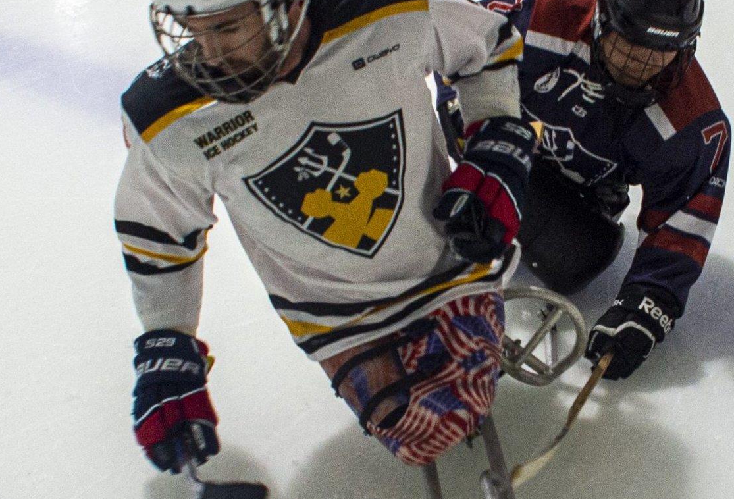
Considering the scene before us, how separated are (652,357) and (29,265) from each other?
1.53m

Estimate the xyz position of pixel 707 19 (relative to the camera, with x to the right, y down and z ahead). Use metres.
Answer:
(1.21, -0.82, 3.29)

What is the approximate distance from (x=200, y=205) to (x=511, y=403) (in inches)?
30.9

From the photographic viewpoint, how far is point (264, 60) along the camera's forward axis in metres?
1.26

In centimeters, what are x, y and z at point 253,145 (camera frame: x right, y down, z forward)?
(-17, -16, 139)

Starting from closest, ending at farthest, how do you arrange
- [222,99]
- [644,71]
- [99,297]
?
1. [222,99]
2. [644,71]
3. [99,297]

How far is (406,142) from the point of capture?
1494mm

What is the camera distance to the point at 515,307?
213cm

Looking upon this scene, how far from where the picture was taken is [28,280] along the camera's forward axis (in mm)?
2300

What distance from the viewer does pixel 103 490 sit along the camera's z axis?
68.7 inches

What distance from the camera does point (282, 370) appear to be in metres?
1.99

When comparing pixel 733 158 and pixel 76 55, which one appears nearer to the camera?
pixel 733 158

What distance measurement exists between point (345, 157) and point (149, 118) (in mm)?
298

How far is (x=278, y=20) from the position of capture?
4.11ft

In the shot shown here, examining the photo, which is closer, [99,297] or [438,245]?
[438,245]

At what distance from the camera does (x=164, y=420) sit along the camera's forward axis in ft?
4.80

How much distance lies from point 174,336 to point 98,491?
0.43 meters

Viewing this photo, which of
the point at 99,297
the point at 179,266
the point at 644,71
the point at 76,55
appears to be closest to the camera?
the point at 179,266

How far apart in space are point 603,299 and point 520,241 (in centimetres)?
25

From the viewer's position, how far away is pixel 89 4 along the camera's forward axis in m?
3.82

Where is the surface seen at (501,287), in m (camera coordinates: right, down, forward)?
(0.25, 0.07, 1.73)

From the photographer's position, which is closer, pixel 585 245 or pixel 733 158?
pixel 585 245

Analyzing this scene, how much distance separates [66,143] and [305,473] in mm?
1571
